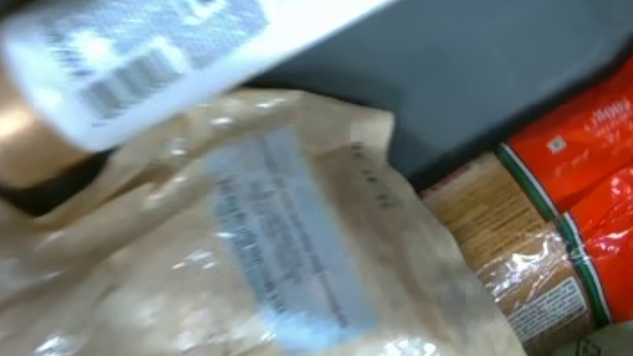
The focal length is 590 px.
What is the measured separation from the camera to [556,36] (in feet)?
0.697

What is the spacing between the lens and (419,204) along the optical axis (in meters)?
0.197

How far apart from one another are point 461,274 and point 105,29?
131 mm

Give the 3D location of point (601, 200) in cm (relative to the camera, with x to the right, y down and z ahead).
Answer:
(9.8, 0.8, 19.0)

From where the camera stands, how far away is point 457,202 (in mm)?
202

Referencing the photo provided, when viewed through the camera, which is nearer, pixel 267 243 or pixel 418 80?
pixel 267 243

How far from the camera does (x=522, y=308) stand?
0.193 meters

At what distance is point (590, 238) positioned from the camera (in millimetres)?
189

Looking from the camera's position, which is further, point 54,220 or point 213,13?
point 54,220

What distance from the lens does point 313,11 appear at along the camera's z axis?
0.189 m

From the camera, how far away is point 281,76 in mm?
220

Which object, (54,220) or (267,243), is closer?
(267,243)

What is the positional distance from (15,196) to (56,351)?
0.194ft

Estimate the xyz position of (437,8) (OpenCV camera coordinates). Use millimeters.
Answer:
(45, -63, 214)

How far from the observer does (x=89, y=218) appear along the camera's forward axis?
21.0 cm

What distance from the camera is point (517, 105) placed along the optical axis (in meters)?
0.217

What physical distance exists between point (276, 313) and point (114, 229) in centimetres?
6.6

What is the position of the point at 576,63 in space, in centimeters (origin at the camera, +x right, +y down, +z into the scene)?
(9.8, -4.3, 21.3)

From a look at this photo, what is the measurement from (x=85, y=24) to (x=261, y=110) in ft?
0.194

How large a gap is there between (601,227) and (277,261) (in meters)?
0.109

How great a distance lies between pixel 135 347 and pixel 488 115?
0.149 metres
